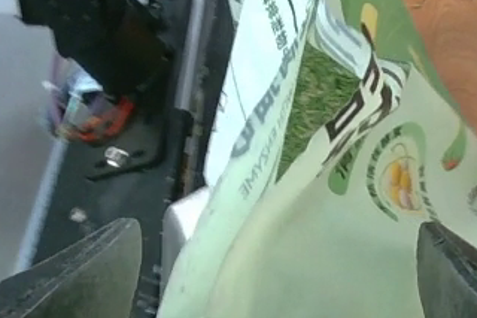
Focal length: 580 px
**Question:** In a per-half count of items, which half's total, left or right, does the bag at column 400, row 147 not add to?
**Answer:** left

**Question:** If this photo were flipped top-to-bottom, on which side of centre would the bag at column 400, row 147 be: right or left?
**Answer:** right

